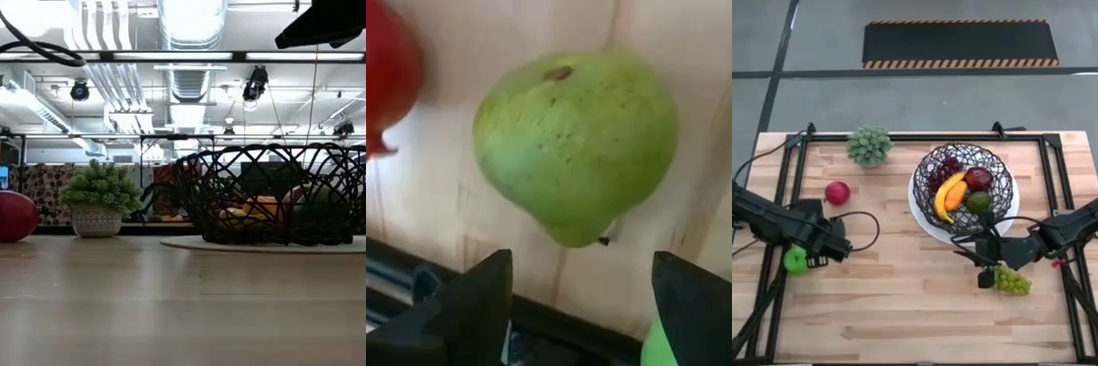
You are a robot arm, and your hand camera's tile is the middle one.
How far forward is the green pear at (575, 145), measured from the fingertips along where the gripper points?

0.011 m.

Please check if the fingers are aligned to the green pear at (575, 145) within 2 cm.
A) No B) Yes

A

